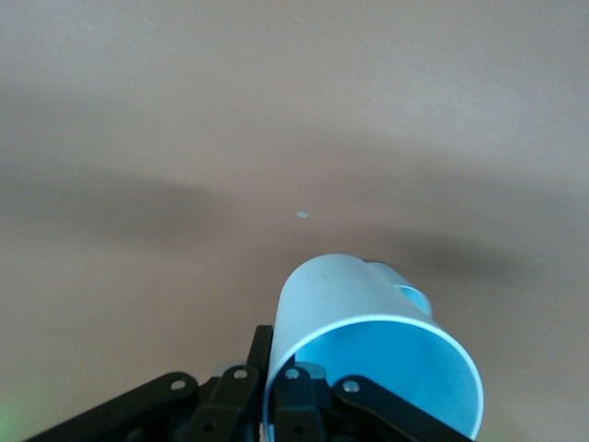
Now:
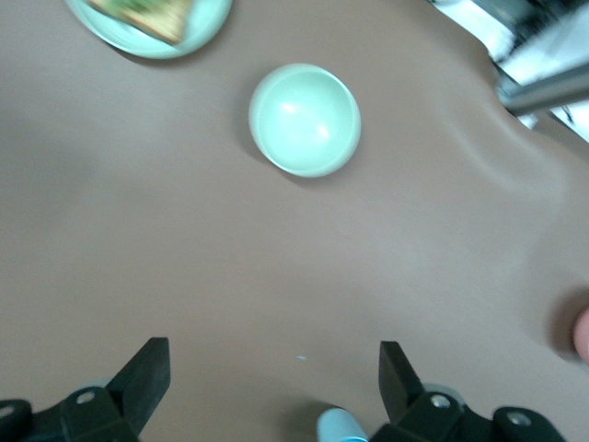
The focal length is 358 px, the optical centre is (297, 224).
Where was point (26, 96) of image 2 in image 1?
out of view
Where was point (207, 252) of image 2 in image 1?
[124, 113]
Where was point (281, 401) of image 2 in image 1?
hidden
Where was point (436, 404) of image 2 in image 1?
on the gripper
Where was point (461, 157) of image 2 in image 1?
out of view
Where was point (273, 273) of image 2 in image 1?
[223, 115]
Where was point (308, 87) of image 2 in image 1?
out of view
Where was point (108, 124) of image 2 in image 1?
out of view
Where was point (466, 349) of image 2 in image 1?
[524, 142]
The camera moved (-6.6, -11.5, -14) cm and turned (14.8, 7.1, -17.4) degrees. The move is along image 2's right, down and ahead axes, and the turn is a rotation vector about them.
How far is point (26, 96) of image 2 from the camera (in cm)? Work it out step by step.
Match in image 1: out of view, so can't triangulate
Depth by eye ~ 45.0 cm
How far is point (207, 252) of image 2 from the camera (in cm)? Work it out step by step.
Match in image 1: (124, 113)
Lens distortion: small
Without the rotation = (124, 113) rotated by (-14.8, -7.1, 17.4) degrees = (108, 151)
Shift in y = 151 - 252 = -101 px
Pixels from centre = 151 - 224 = -73 px
Depth = (focal length * move down - pixels from centre * move ahead) / shift = (358 * (-11.5) - (-73) * (-14)) / (-101) = (-4117 - 1022) / (-101) = -5139 / (-101) = 50.9 cm
